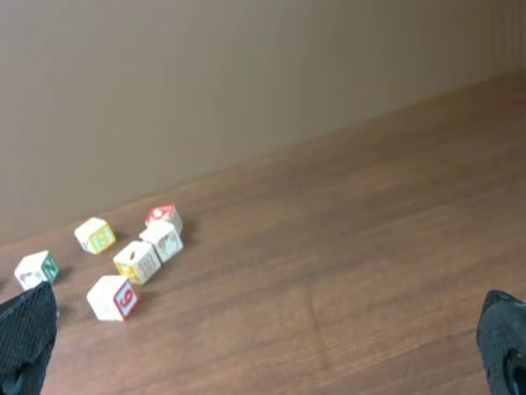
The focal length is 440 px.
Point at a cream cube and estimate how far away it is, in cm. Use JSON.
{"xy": [114, 298], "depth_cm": 39.7}
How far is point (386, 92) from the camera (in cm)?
65.7
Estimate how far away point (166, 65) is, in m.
0.580
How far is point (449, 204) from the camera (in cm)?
42.4
